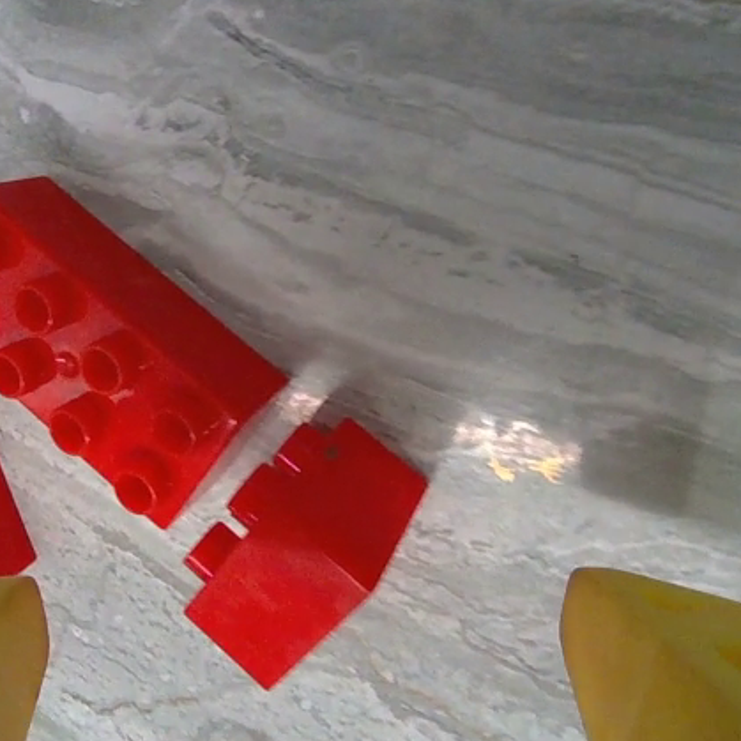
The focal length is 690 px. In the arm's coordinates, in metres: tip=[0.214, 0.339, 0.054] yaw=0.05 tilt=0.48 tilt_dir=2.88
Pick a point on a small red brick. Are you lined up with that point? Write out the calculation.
Small red brick: pixel (305, 549)
Where the gripper would land: (325, 580)
Offset right in the image ~ -0.003 m
Offset up in the image ~ 0.005 m
Image right, in the arm's axes = (cos(yaw), sin(yaw)) = (cos(0.05), sin(0.05)) = (0.999, 0.050)
Image up, in the arm's axes = (-sin(yaw), cos(yaw)) = (-0.050, 0.999)
Move = offset right * image right + offset up * image up = -0.003 * (0.999, 0.050) + 0.005 * (-0.050, 0.999) = (-0.003, 0.005) m
Target = tip + move = (0.214, 0.339) + (-0.003, 0.005) = (0.211, 0.344) m
Length of the move = sqrt((-0.003)**2 + 0.005**2) = 0.006 m
Lined up (within 0.02 m)? 0.006 < 0.02, so yes
